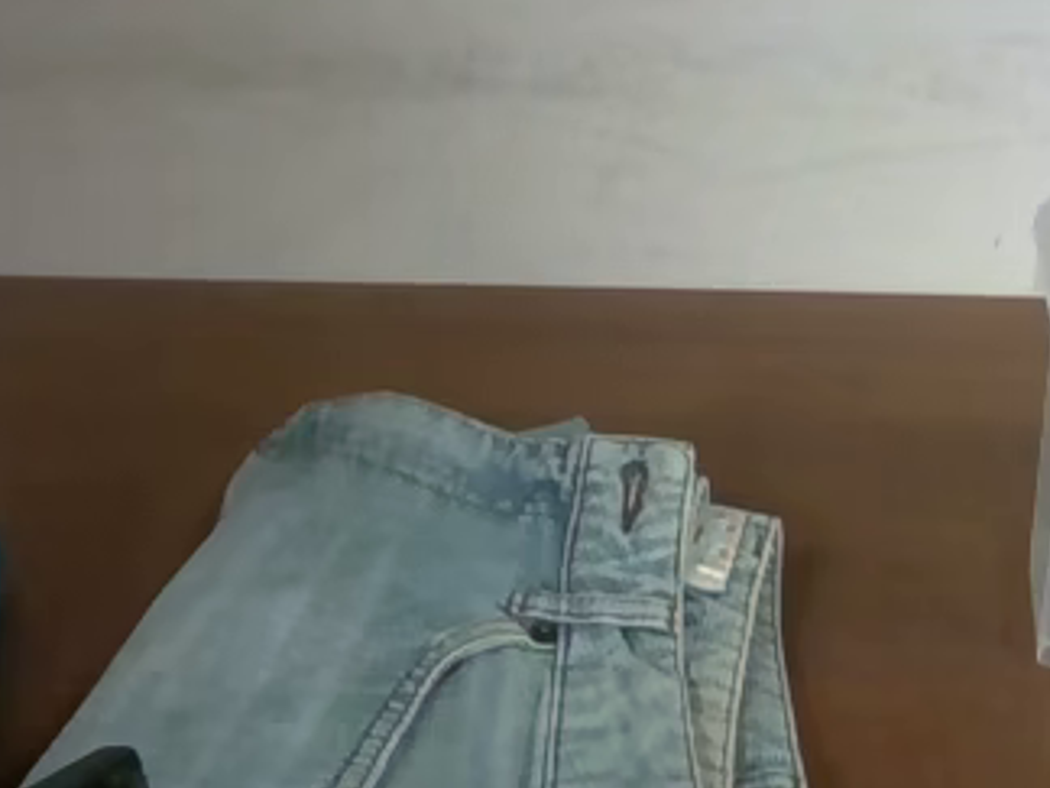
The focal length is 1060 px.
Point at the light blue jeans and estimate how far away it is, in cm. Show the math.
Pixel: (448, 705)
Endpoints: (89, 698), (785, 698)
Span in the image = 785 − 89 = 696 px
Actual span ≈ 19.7 cm
Distance = focal length × actual span ÷ span in the image = 1060 × 19.7 ÷ 696 = 30.0 cm
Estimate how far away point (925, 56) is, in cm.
56.1
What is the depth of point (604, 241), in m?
0.627
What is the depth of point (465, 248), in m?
0.636
